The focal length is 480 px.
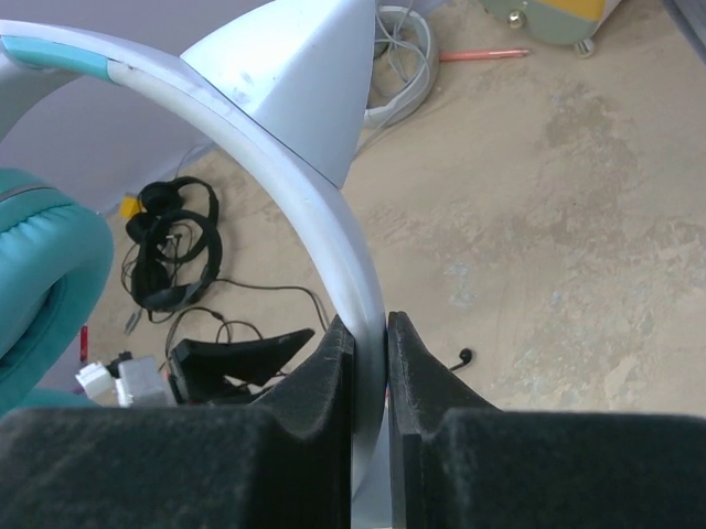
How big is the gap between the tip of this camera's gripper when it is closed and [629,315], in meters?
0.45

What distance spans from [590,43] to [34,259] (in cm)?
65.2

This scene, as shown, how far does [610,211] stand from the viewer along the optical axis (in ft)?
1.75

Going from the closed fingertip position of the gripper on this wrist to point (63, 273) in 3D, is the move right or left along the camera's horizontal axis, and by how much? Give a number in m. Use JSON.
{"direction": "left", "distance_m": 0.085}

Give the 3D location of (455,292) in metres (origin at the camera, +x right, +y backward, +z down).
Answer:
(0.131, -0.606, 0.036)

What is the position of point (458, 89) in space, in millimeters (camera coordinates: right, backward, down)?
(151, -681, -250)

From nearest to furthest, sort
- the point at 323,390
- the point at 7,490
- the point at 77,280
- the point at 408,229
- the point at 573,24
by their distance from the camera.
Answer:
the point at 7,490, the point at 323,390, the point at 77,280, the point at 573,24, the point at 408,229

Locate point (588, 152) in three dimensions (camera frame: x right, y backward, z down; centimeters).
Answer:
(28.4, -56.3, -13.5)

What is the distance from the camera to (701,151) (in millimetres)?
500

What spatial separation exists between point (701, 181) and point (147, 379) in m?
0.57

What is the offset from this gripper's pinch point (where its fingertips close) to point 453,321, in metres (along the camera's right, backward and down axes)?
(0.121, -0.447, 0.054)

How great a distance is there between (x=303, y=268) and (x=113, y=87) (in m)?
0.44

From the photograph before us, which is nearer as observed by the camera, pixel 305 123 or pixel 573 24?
pixel 305 123

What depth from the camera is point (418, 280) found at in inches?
25.06

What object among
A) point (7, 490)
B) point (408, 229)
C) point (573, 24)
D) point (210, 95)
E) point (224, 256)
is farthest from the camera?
point (224, 256)

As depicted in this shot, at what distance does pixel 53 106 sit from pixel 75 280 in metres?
0.83

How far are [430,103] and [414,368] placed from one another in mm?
664

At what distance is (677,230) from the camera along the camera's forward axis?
492 millimetres

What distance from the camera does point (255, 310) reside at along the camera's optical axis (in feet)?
2.52

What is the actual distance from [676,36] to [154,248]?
0.84 m

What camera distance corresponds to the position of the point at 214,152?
92.4 centimetres

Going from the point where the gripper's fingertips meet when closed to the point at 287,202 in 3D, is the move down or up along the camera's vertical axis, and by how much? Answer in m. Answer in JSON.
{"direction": "up", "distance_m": 0.032}

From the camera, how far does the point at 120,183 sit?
101.5cm

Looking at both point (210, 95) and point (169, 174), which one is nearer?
point (210, 95)

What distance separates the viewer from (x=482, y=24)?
27.06 inches

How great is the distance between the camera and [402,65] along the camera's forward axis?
2.399ft

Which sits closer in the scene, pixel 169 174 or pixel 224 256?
pixel 224 256
